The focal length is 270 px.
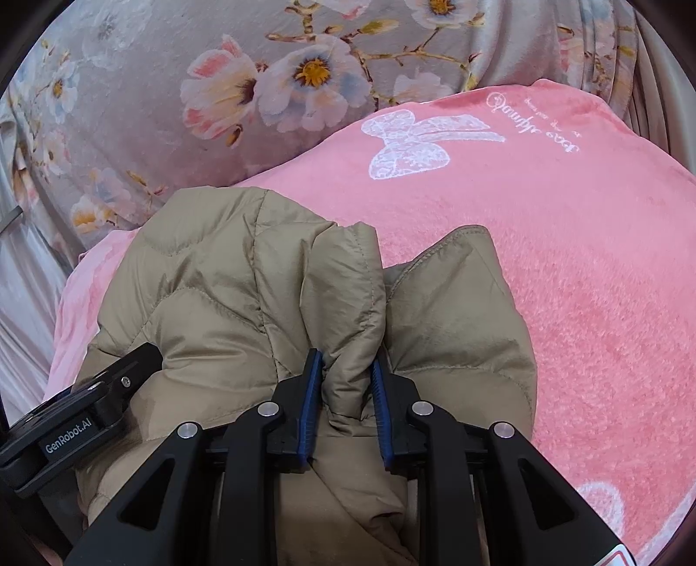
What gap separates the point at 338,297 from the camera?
10.8 cm

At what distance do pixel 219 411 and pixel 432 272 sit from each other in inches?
4.34

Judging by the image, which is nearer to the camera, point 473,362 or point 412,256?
point 473,362

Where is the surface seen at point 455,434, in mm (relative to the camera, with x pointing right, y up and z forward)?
(29, -39, 62)

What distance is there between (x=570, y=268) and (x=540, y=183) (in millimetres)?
122

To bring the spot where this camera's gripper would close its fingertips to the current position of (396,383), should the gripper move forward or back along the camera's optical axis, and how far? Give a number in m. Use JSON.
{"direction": "back", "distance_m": 0.039}

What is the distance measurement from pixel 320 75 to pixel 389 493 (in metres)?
0.56

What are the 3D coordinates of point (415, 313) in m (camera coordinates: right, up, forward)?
(0.028, -0.009, 0.113)

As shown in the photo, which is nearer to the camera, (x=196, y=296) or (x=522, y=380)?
(x=522, y=380)

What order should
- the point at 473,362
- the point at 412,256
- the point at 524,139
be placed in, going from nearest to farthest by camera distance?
the point at 473,362, the point at 412,256, the point at 524,139

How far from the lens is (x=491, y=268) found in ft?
0.36

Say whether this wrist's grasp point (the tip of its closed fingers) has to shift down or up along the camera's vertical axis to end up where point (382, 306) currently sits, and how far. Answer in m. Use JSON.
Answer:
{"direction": "up", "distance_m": 0.031}

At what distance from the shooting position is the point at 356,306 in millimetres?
105

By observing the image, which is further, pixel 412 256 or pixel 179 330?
pixel 412 256

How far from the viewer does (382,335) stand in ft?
0.34

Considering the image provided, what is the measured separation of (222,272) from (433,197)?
201 mm

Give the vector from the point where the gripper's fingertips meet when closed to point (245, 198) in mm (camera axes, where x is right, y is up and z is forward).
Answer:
(-64, 93, 17)

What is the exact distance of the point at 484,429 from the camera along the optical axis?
0.07 m

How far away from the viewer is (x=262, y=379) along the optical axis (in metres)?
0.11

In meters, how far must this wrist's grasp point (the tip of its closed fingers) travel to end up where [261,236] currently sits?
0.08

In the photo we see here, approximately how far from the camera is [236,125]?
415mm

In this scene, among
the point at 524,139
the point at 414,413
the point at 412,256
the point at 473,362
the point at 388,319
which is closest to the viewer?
the point at 414,413

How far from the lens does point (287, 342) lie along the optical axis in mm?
117

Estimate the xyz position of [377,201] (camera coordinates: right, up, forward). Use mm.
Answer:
(28, 91, 262)

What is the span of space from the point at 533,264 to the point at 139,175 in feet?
2.43

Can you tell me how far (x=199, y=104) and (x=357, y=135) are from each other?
314mm

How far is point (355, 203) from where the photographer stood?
0.27 meters
